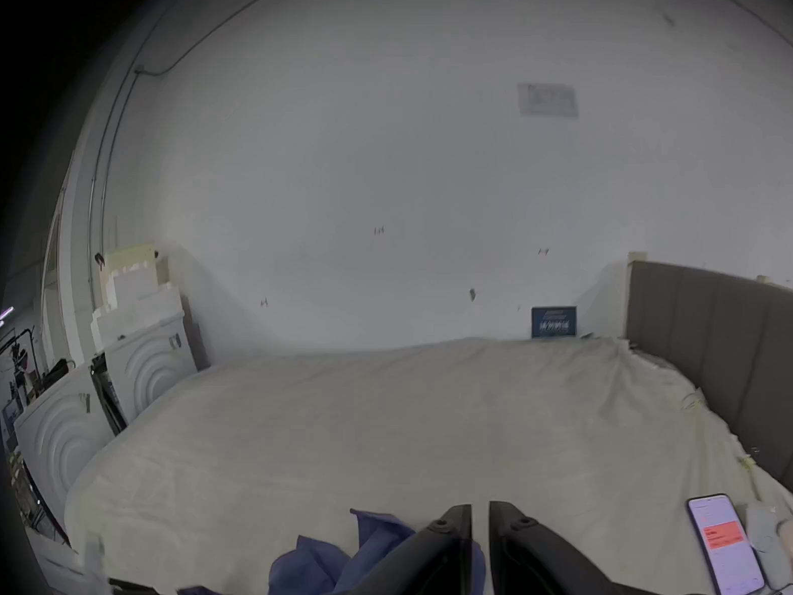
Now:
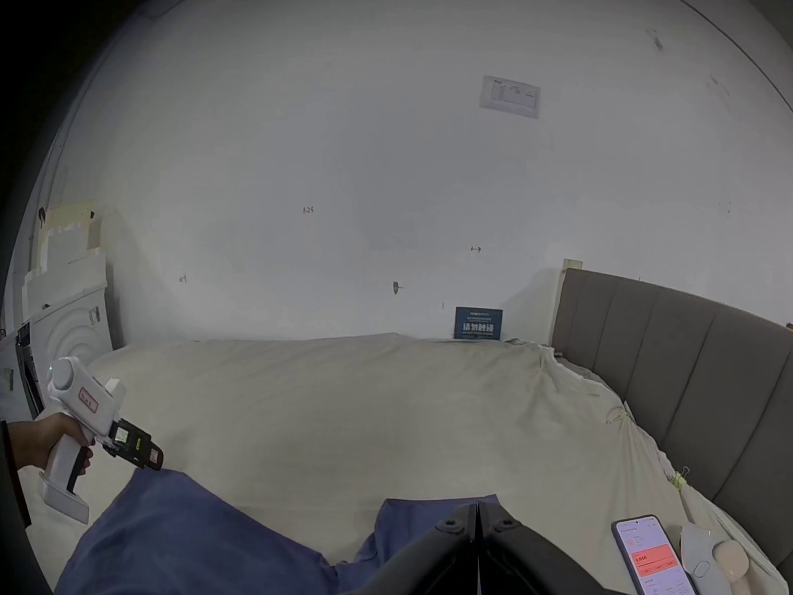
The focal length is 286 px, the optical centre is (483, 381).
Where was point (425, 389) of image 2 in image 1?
[511, 387]
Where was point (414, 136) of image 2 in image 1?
[466, 151]
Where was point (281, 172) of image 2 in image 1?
[345, 198]
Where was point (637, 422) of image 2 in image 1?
[711, 407]
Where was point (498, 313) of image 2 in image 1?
[572, 310]
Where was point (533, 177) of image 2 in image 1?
[586, 174]
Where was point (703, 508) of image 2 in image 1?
[769, 487]
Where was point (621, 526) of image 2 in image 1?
[694, 503]
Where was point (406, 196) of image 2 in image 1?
[469, 208]
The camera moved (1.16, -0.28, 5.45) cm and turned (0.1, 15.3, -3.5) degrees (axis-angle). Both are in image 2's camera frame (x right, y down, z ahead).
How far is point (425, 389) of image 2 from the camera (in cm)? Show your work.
Match in image 1: (511, 387)
Lens distortion: small
Corrected for the turn = (511, 387) rotated by (-0.1, -15.3, 3.5) degrees = (434, 387)
Parallax in x = 434 − 425 = 9 px, too small to triangulate
Depth ≈ 62.7 cm
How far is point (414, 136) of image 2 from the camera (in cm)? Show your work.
Match in image 1: (466, 151)
Lens distortion: too large to triangulate
Depth ≈ 72.5 cm
